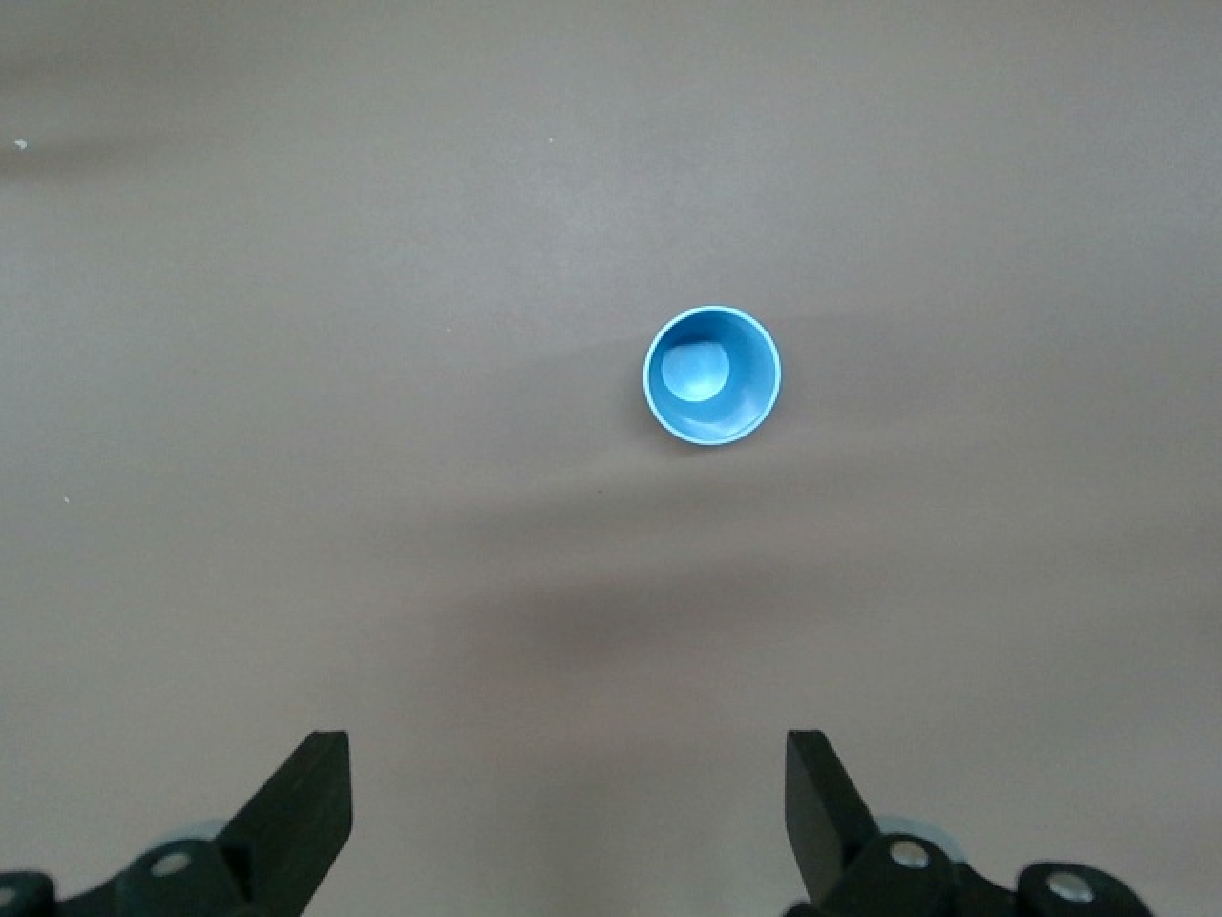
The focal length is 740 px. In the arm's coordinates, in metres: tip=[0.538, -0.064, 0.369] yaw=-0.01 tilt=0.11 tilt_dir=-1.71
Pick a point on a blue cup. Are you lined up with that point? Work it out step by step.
Blue cup: pixel (715, 362)
Going straight down, the gripper lands at: (609, 447)
Error right in the image ≈ 0.075 m
Error up in the image ≈ 0.061 m
Image right, in the arm's axes = (cos(yaw), sin(yaw)) = (cos(-0.01), sin(-0.01)) = (1.000, -0.010)
Image up, in the arm's axes = (-sin(yaw), cos(yaw)) = (0.010, 1.000)
Move = error right * image right + error up * image up = 0.075 * (1.000, -0.010) + 0.061 * (0.010, 1.000) = (0.076, 0.060) m
Goal = tip + move = (0.538, -0.064) + (0.076, 0.060) = (0.614, -0.004) m
Distance to move = sqrt(0.076^2 + 0.060^2) = 0.097 m
Lined up (within 0.02 m)? 0.097 >= 0.02, so no
